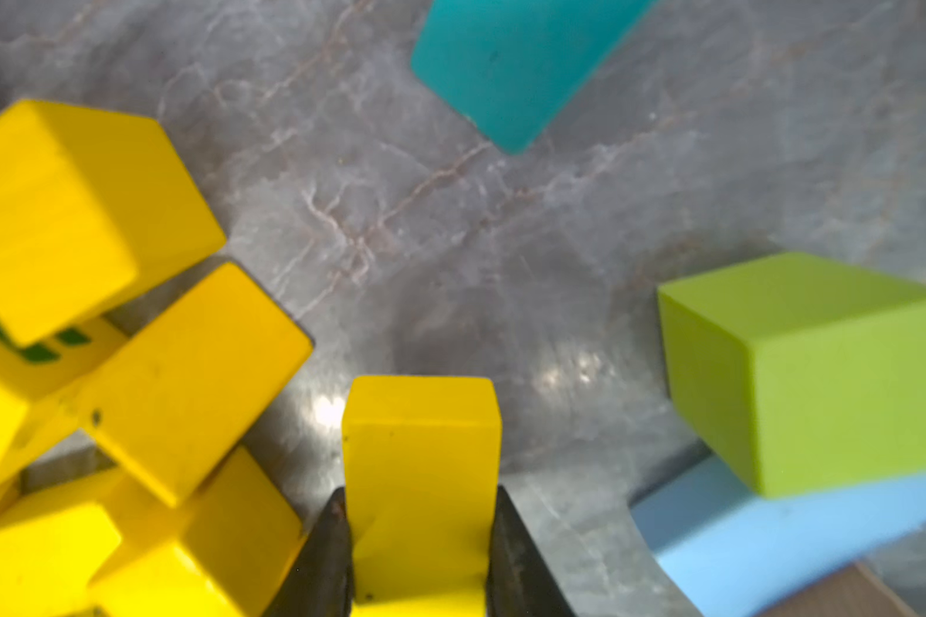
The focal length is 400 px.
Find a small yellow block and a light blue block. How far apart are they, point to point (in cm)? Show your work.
Small yellow block: at (420, 434), depth ~ 7.1 cm
Light blue block: at (773, 544), depth ~ 8.9 cm
Gap in the image plane ~ 8.5 cm
Depth gap = 8.9 - 7.1 = 1.8 cm
Distance = sqrt(gap in the image plane**2 + depth gap**2) = sqrt(8.5**2 + 1.8**2) = 8.7 cm
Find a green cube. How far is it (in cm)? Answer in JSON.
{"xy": [810, 374], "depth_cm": 6.3}
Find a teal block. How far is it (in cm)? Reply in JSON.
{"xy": [529, 39], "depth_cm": 6.7}
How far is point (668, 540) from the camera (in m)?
0.093
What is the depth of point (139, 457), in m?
0.077
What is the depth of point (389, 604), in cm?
8.4
